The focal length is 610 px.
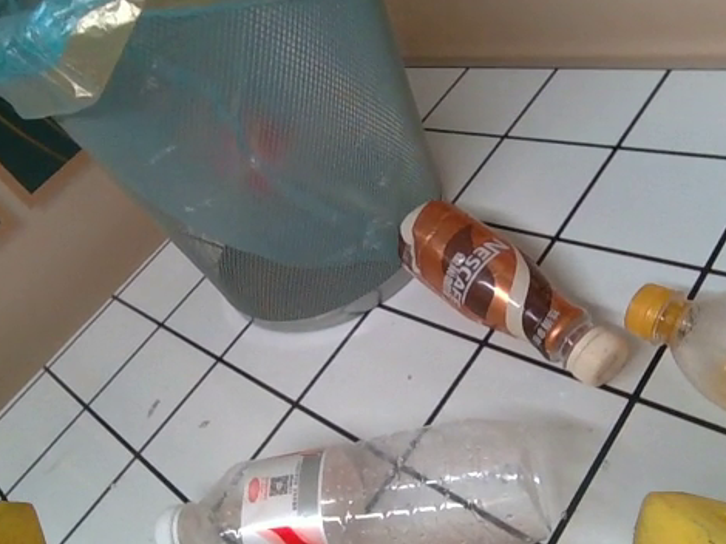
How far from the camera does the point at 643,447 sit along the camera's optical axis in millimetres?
328

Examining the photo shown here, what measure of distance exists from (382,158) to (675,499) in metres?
0.347

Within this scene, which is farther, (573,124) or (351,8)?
(573,124)

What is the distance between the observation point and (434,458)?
36.6 cm

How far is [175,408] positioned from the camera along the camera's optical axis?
0.485 meters

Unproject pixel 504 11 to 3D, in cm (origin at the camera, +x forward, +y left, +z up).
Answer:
(63.2, -14.0, 25.9)

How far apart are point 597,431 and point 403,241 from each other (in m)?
0.175

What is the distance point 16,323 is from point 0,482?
0.655ft

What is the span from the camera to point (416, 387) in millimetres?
410

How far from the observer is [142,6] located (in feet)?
0.891

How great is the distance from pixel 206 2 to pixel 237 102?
58 millimetres

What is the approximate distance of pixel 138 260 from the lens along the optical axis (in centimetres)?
73.4

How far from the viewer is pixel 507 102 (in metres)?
0.589

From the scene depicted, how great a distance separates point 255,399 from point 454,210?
0.203 metres

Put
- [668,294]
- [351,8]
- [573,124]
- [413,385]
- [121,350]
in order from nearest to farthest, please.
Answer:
1. [668,294]
2. [351,8]
3. [413,385]
4. [573,124]
5. [121,350]

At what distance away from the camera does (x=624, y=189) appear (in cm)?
45.8

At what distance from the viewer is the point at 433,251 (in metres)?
0.409

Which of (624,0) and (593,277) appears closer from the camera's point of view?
(593,277)

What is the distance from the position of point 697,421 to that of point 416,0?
53.4cm

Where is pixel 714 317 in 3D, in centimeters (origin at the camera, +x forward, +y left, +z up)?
(30.6, -17.1, -2.3)

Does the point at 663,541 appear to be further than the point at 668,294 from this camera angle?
No

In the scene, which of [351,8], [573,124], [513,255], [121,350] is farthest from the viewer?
[121,350]

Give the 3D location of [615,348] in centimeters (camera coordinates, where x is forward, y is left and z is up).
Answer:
(34.1, -13.8, -4.2)
